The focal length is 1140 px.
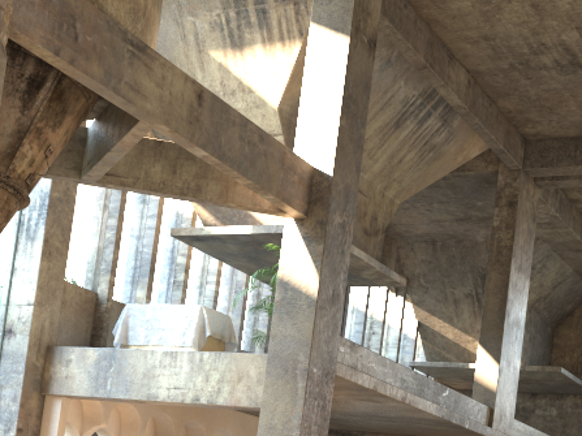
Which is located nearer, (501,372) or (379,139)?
(379,139)

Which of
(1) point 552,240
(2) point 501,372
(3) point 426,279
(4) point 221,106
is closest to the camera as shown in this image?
(4) point 221,106

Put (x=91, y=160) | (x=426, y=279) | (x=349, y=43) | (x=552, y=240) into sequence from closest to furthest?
(x=91, y=160)
(x=349, y=43)
(x=552, y=240)
(x=426, y=279)

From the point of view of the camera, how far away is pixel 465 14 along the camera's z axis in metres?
17.2

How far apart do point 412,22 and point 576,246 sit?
1026 cm

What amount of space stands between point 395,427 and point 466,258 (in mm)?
7515

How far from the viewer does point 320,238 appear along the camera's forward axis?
1440 cm

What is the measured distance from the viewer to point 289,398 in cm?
1394

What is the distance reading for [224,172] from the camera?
43.3 feet

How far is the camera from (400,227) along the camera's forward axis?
25.9m

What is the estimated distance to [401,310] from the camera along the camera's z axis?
27.3m

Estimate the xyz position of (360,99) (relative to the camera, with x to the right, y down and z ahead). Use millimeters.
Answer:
(875, -1468, 15272)

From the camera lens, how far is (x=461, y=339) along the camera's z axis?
2780 centimetres

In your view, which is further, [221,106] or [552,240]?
[552,240]

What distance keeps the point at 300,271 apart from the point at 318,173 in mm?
1248

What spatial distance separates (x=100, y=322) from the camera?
17595 mm

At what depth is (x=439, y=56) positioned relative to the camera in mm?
18027

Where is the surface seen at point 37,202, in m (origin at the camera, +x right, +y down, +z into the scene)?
(-3.69, -0.22, 16.91)

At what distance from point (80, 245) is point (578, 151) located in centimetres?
1965

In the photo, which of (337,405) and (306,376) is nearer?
(306,376)

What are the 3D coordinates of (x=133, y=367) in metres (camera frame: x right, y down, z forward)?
(-2.18, 2.04, 15.71)

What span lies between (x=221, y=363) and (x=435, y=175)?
740cm

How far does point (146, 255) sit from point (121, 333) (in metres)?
2.35
